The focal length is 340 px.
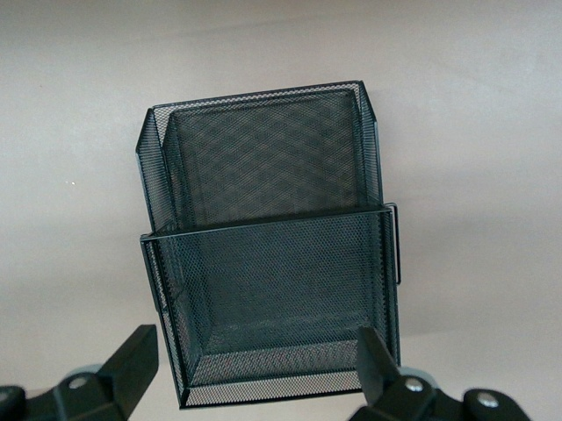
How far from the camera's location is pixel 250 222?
1.169 feet

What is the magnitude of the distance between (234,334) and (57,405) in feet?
1.357

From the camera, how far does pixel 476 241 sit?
483 mm

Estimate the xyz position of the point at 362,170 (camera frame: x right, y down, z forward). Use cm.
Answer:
(10.2, -5.3, 43.8)

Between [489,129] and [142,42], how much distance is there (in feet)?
1.549

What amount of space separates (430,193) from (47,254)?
560mm

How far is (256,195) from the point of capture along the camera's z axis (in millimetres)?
473

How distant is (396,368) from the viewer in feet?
0.383

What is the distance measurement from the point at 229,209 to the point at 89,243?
21.4 centimetres

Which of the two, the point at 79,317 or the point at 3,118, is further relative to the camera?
the point at 79,317

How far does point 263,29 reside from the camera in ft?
1.418

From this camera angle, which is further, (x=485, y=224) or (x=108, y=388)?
(x=485, y=224)

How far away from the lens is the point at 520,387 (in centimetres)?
52.6

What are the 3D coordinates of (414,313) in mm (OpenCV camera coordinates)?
(197, 152, 506)

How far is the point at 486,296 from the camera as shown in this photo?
1.636ft

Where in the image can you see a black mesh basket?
(264, 224)

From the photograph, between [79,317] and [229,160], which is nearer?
[229,160]

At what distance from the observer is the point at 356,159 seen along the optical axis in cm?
45.8
